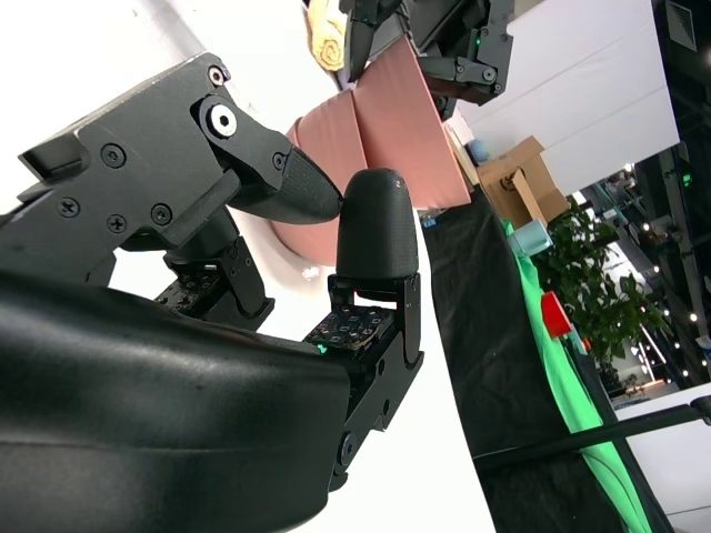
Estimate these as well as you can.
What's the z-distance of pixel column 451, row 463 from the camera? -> 45.1 cm
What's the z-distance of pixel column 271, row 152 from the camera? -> 9.9 cm
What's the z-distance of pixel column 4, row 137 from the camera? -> 17.4 cm
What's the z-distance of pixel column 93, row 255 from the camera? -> 6.7 cm
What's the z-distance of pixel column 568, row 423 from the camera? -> 76.2 cm
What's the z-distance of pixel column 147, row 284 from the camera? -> 20.6 cm
